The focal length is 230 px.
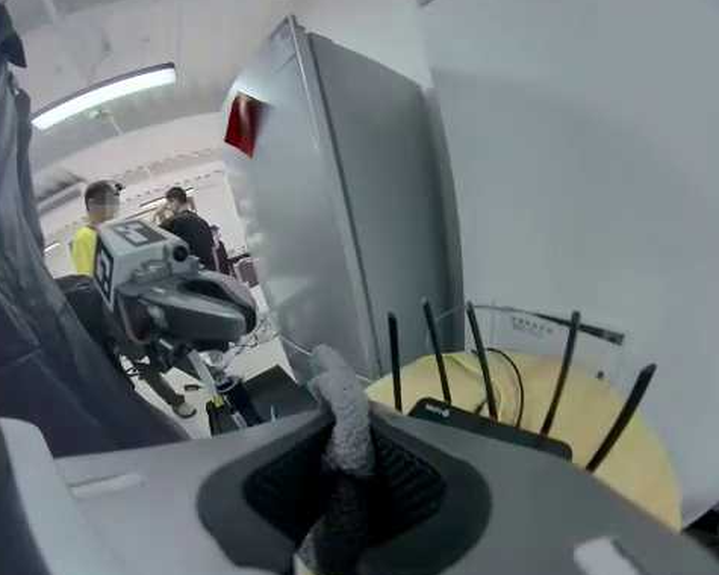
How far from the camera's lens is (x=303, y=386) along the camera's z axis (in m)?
0.85

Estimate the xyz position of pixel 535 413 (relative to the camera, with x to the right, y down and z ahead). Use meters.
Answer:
(0.309, 0.214, 0.312)

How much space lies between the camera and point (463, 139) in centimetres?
44.9

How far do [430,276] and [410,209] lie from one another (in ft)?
0.76

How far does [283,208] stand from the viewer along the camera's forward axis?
0.53 metres

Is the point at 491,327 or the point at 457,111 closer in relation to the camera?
the point at 457,111

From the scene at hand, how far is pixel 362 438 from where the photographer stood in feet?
0.27

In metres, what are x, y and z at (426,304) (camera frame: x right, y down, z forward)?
(0.097, 0.025, 0.327)

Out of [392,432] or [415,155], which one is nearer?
[392,432]

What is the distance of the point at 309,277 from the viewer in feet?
1.86

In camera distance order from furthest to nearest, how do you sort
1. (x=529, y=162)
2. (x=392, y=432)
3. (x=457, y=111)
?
(x=457, y=111) → (x=529, y=162) → (x=392, y=432)

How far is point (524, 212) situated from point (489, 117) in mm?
207

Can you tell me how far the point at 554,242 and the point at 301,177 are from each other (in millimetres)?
521

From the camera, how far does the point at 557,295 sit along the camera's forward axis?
396mm

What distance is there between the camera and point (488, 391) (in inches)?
11.63

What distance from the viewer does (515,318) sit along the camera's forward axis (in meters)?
0.50

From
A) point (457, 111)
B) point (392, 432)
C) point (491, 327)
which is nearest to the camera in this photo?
point (392, 432)

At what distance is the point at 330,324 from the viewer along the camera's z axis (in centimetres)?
58.1

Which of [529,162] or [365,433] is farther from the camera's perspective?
[529,162]

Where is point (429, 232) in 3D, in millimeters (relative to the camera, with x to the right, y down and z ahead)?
(221, -176, 707)

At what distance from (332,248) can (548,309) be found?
48.5 cm

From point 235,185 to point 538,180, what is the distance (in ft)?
2.75

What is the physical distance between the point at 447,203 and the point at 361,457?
32.18 inches
